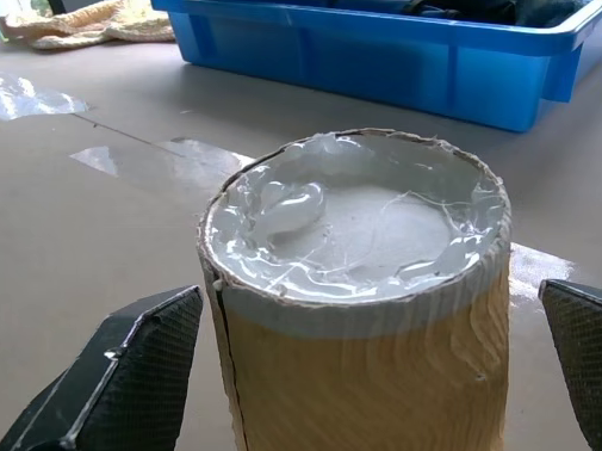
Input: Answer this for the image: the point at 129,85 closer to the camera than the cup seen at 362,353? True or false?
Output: False.
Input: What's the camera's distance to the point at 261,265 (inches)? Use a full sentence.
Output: The estimated depth of the point at 261,265 from the camera is 3.0 inches.
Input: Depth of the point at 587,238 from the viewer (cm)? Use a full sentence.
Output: In camera coordinates, the point at 587,238 has a depth of 18.3 centimetres.
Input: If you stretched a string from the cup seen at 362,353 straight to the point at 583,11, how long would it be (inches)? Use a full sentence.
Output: The real-world distance between the cup seen at 362,353 and the point at 583,11 is approximately 10.2 inches.
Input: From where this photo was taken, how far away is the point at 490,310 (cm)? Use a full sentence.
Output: Looking through the camera, the point at 490,310 is about 7.4 centimetres away.
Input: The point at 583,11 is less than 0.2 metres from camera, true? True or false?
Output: False.
